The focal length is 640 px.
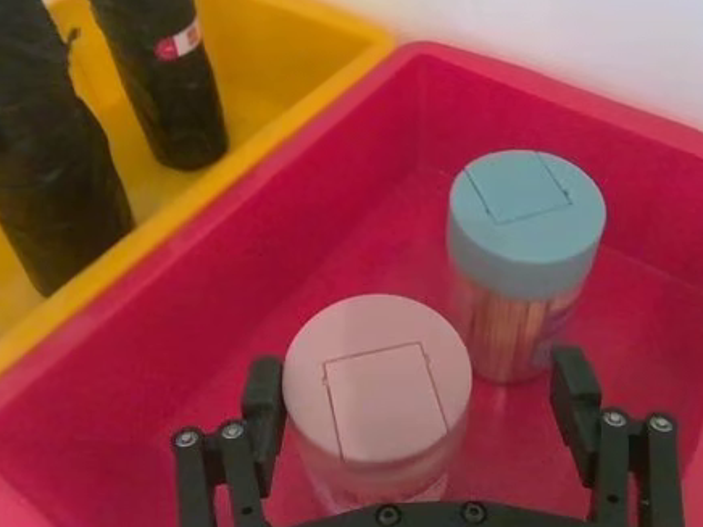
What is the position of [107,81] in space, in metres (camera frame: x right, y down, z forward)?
(-0.131, -0.098, 0.344)

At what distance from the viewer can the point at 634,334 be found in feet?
0.820

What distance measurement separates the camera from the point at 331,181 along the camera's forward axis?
0.263 m

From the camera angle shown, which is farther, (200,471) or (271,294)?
(271,294)

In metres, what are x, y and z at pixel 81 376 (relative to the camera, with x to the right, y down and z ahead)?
(-0.083, 0.035, 0.202)

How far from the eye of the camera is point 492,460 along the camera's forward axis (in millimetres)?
227

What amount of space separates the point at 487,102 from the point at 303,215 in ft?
0.303

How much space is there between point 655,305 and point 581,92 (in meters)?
0.093

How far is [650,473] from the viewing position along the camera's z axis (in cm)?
13.0

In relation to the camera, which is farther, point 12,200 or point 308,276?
point 308,276

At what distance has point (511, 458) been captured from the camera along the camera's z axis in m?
0.226

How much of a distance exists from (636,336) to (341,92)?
0.513ft

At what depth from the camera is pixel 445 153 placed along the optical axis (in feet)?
0.992

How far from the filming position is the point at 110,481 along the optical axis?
0.229 m

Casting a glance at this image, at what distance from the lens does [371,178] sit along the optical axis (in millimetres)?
288

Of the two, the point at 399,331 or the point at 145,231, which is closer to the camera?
the point at 399,331

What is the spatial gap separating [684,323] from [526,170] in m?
0.106

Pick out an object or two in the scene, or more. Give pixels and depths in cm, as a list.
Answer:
- pink-lidded jar (374, 411): 15.8 cm
